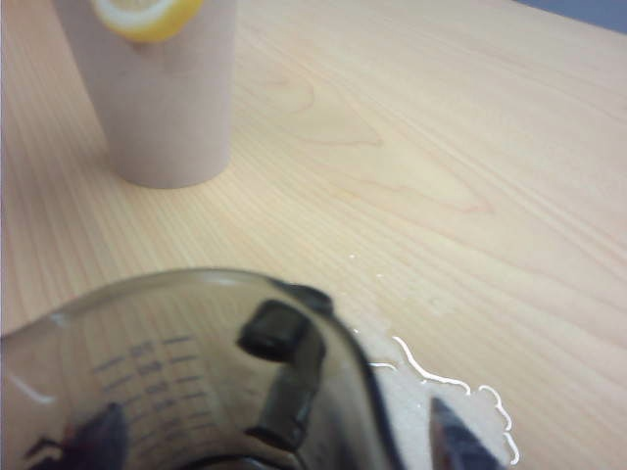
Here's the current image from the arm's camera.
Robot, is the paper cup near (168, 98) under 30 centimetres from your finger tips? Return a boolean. True
